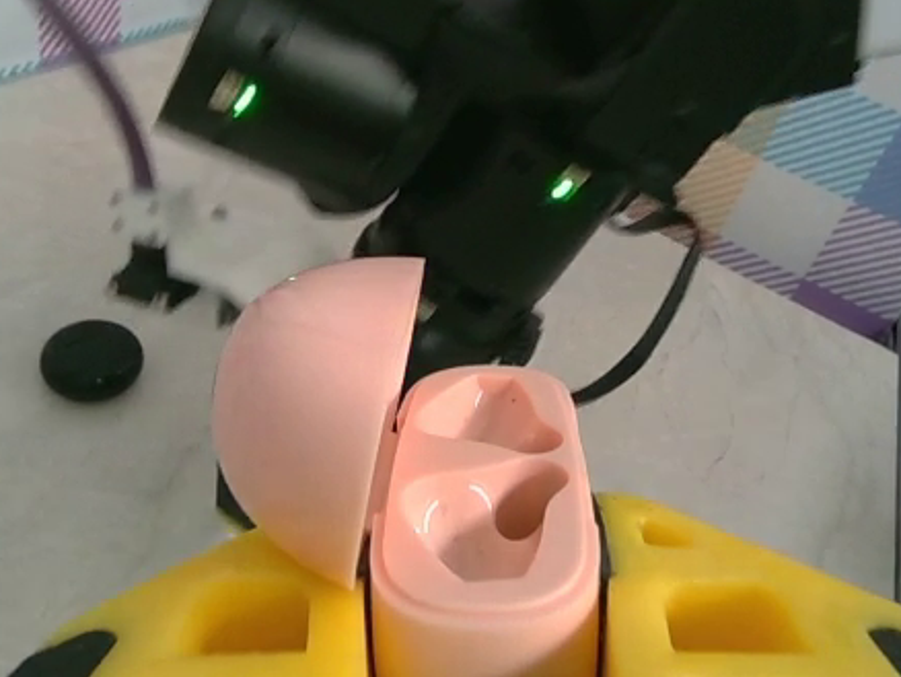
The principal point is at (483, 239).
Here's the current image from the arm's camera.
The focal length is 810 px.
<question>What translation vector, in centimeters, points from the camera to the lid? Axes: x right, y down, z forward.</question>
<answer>[-1.4, 1.1, 6.6]</answer>
